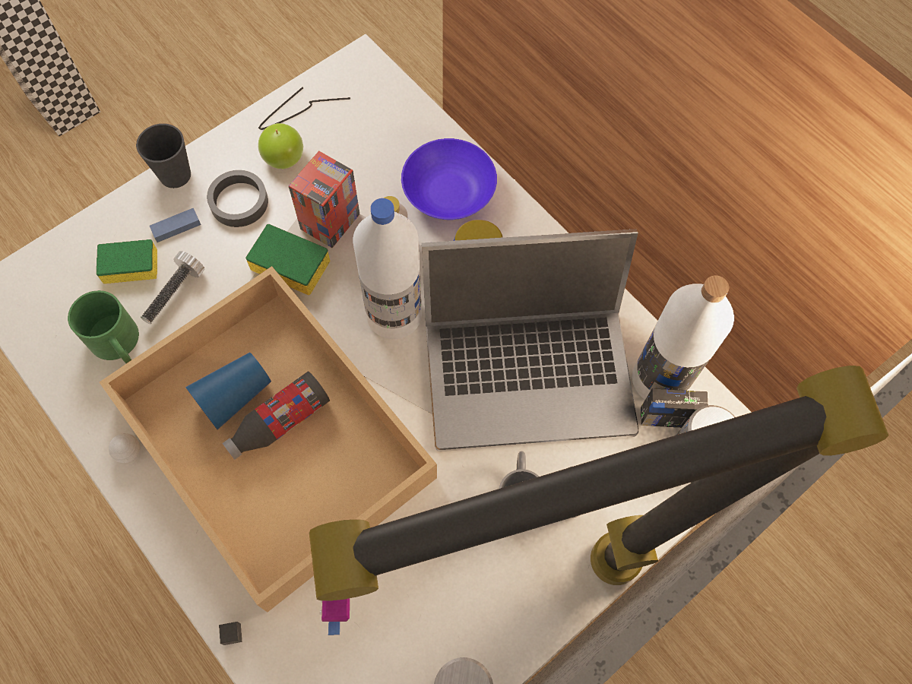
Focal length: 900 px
Depth-wise, of the block near (175, 225) and the spot at (258, 68), the nearer is the block near (175, 225).
The range from the camera to the sponge near (127, 261) is 1.4 m.
The spot at (96, 397) lies at roughly 1.4 m from the camera.
The spot at (68, 453) is more remote from the camera than the mug near (99, 320) by 0.7 m.
